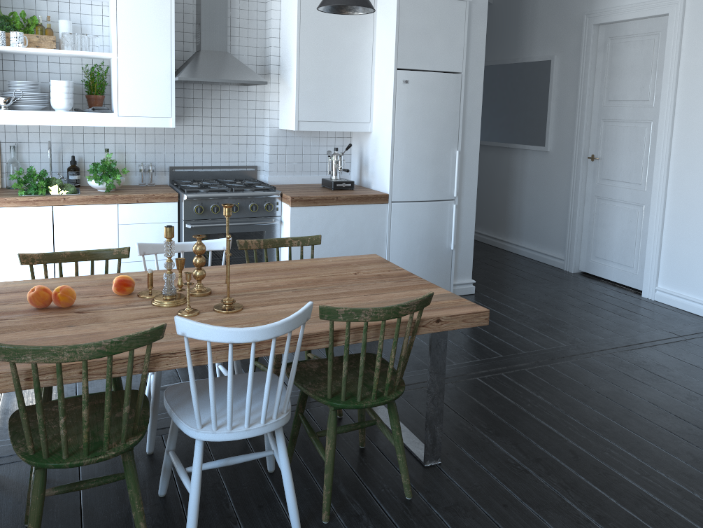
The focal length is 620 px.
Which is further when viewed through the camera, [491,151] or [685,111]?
[491,151]

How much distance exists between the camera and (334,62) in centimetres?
452

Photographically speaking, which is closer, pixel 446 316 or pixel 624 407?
pixel 446 316

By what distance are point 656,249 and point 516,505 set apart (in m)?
3.41

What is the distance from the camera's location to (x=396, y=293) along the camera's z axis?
270 centimetres

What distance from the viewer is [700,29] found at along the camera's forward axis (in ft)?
15.0

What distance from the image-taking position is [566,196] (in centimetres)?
603

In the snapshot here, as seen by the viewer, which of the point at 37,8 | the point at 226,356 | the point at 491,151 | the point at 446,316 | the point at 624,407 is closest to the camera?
the point at 226,356

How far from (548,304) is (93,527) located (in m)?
3.73

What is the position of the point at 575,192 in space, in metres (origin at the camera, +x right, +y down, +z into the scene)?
(2.15, -0.68, 5.89)

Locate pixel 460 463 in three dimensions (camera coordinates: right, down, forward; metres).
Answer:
(0.47, 0.85, 2.78)

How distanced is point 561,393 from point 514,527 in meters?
1.25

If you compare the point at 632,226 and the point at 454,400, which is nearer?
the point at 454,400

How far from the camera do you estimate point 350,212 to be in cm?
453

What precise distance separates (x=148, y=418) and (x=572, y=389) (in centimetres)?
236

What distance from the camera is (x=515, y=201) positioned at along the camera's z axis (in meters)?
6.74

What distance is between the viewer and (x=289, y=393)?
2.19 metres

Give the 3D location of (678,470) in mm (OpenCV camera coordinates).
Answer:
(1405, 881, 2777)

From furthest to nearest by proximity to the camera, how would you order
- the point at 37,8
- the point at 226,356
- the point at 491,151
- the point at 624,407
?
the point at 491,151, the point at 37,8, the point at 624,407, the point at 226,356

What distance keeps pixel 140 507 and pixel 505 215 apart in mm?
5560

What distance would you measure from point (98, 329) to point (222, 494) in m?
0.83

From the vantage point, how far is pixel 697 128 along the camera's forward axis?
4704 millimetres

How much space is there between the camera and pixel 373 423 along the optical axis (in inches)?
103
